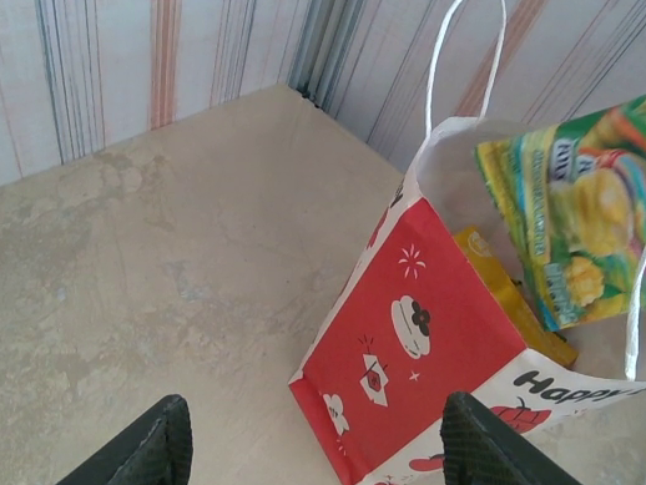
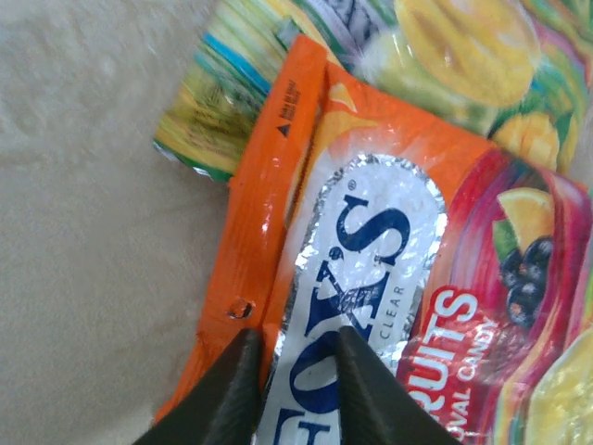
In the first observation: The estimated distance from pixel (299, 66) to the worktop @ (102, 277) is 49.4 cm.
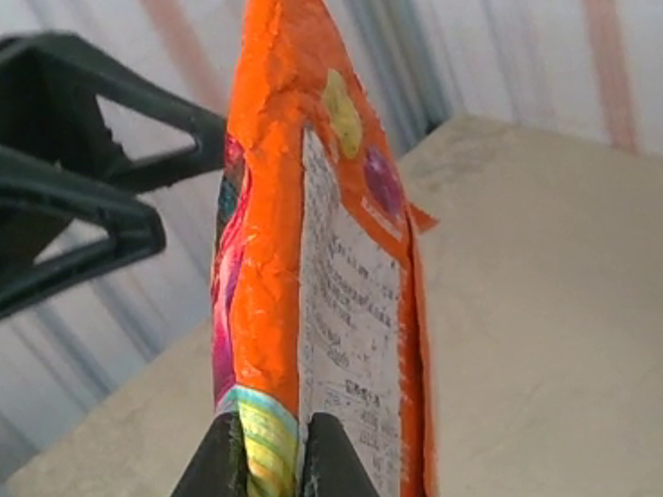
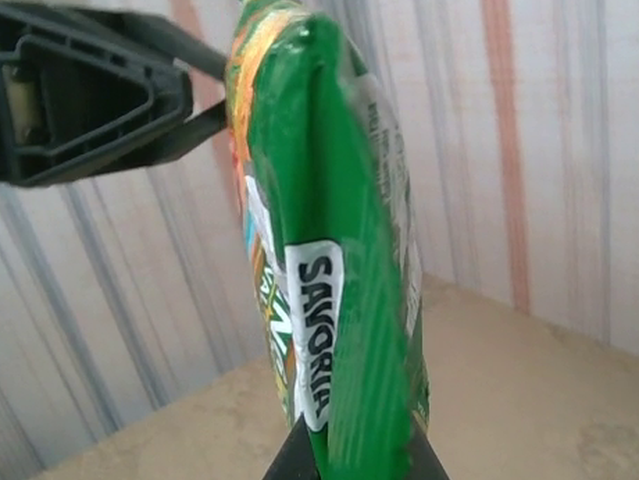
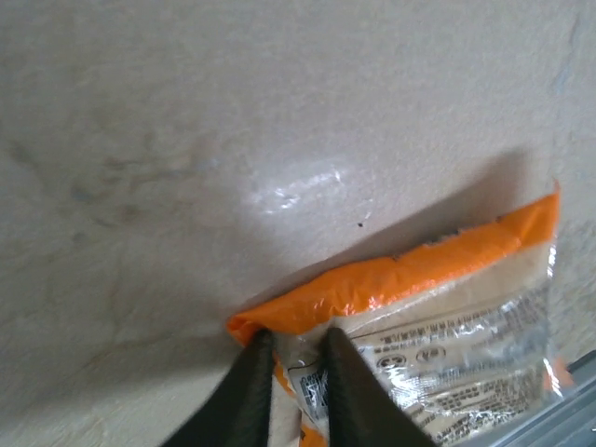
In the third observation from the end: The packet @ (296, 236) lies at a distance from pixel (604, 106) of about 73.5 cm.
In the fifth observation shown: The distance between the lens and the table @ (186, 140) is 6.5 cm.
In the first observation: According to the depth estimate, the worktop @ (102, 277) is 48.2 cm from the camera.
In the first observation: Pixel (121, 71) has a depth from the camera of 54.3 cm.
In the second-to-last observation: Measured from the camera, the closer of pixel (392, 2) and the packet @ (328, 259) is the packet @ (328, 259).
